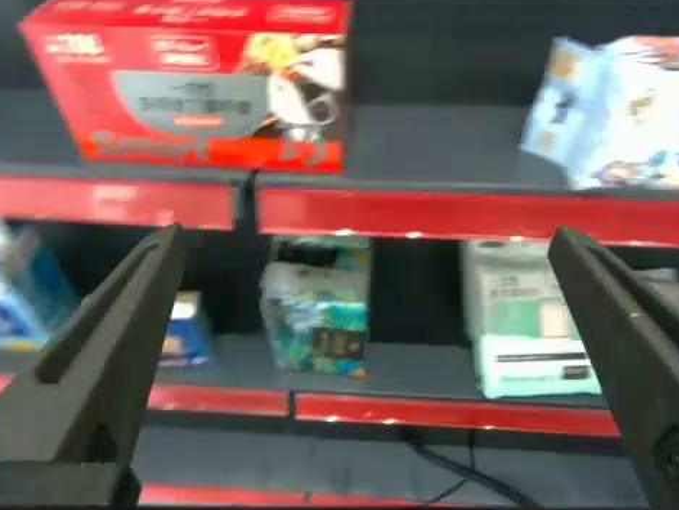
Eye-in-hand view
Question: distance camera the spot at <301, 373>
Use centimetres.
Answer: The camera is 72 centimeters from the spot at <301, 373>.

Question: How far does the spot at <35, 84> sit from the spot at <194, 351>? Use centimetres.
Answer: About 38 centimeters.

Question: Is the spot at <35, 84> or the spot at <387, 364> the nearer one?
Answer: It looks like the spot at <35, 84> is nearer.

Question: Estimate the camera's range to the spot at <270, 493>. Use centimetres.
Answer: Its depth is about 93 centimeters.

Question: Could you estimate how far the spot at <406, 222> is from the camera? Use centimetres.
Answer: Approximately 41 centimeters.

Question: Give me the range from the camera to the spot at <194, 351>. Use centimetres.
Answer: 68 centimeters, roughly.

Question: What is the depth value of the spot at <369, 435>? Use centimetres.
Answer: The camera is 100 centimeters from the spot at <369, 435>.

